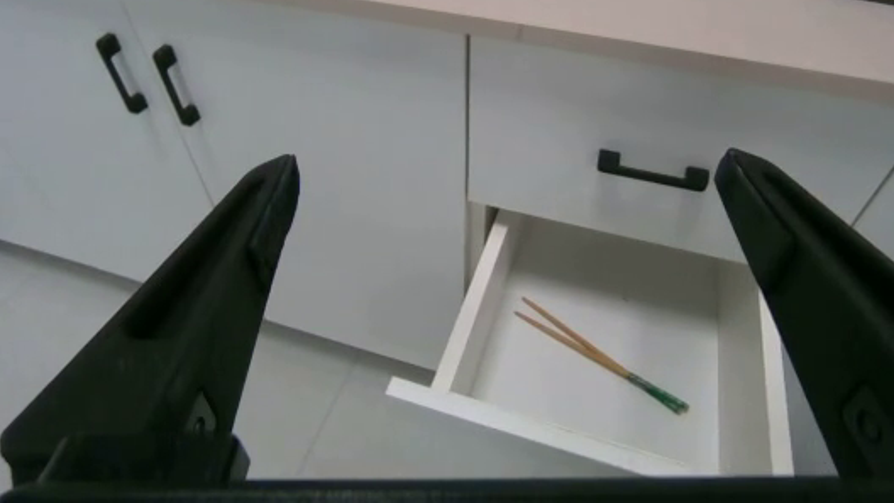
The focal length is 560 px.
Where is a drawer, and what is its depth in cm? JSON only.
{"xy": [661, 302], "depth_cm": 75.4}
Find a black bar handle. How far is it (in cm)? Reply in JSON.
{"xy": [107, 44], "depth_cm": 62.6}
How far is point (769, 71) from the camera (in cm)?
42.6
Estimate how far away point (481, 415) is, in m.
0.479
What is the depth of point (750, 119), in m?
0.474
